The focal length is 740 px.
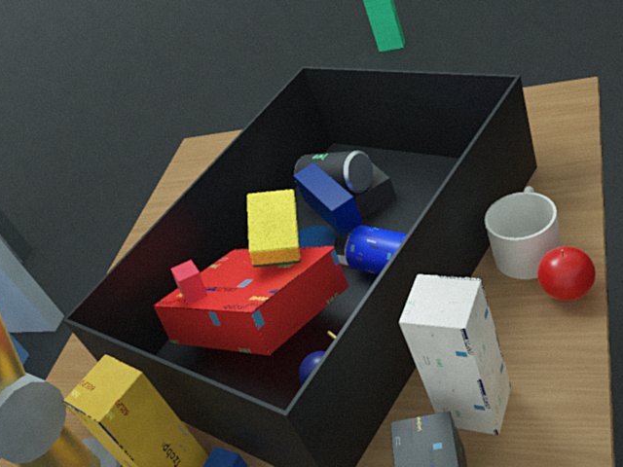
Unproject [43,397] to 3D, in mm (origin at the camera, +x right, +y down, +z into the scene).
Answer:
(-309, 189, 846)

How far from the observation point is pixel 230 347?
971 millimetres

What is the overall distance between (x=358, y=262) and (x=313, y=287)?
0.389 feet

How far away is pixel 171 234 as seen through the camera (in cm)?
111.6

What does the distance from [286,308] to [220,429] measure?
0.573ft

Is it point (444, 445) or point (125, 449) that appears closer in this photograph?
point (444, 445)

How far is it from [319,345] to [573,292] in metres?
0.344

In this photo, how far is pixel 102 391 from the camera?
0.835 m

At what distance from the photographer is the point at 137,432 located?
2.784ft

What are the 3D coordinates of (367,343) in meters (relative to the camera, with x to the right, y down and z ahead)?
(0.064, 0.127, 0.853)

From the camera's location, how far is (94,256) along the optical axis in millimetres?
2856

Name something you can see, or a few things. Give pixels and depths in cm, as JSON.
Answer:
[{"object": "can", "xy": [343, 168], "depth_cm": 113.9}, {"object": "block", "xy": [328, 199], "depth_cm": 106.5}, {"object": "mug", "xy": [522, 223], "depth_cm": 104.9}, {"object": "box", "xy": [458, 350], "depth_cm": 75.9}]

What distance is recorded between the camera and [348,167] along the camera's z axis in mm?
1137

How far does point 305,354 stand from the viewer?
103.1 centimetres

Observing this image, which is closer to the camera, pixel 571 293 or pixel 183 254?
pixel 571 293

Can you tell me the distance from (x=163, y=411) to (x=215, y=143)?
2.566ft

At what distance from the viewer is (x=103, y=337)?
94.1cm

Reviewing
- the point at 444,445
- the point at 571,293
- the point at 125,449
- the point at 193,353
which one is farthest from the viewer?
the point at 193,353
